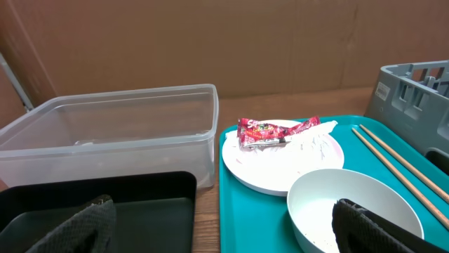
> If you faced the camera, which of your ears, left or right, would be nearer to the black tray at (153, 197)? Format: JSON
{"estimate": "right"}
> Where should a robot be, right or left of the bowl at (325, 185), to pull it away from the side edge of the picture it's nearest? Format: JSON
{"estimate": "left"}
> If someone looks at a mirrored copy of this photo, which side, right or left, should they search for the black tray at (153, 197)? Format: JSON
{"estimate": "right"}
